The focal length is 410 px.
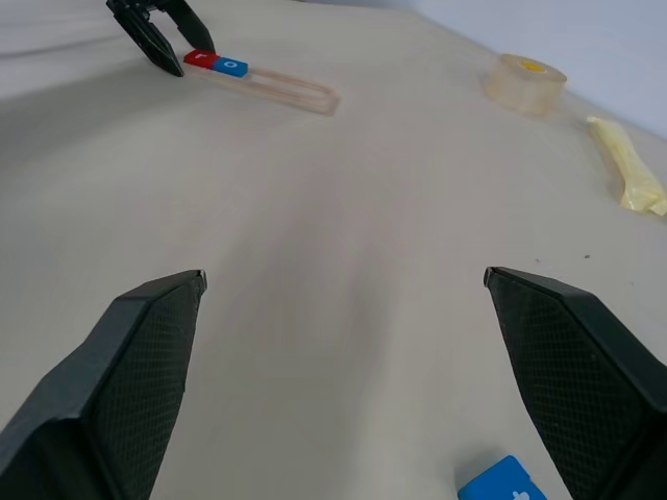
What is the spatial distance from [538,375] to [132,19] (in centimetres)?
44.6

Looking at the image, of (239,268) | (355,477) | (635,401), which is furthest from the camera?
(239,268)

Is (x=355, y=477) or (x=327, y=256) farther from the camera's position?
(x=327, y=256)

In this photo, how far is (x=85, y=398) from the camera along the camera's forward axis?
2.17 inches

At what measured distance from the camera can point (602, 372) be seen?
0.204ft

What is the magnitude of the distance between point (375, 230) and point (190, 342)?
8.72 inches

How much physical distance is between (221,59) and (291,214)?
10.02 inches

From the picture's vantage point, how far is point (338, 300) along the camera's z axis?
239 mm

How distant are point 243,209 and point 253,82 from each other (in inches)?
8.66

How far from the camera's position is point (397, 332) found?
0.229m

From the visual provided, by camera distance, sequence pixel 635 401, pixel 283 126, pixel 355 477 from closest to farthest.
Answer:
1. pixel 635 401
2. pixel 355 477
3. pixel 283 126

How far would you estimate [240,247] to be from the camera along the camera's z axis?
260 millimetres

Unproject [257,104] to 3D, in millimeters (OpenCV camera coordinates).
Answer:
(-70, -145, 412)

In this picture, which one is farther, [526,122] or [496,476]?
[526,122]

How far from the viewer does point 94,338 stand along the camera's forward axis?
0.065 meters

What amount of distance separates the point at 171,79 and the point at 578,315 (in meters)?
0.443

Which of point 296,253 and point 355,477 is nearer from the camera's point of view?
point 355,477

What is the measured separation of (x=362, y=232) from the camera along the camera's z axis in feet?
0.977

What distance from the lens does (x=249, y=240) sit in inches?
10.52

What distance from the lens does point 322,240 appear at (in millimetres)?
282

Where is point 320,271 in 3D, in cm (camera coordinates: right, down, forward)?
(-0.4, 1.4, 25.6)

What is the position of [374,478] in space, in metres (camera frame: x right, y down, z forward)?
(0.019, 0.095, 0.168)
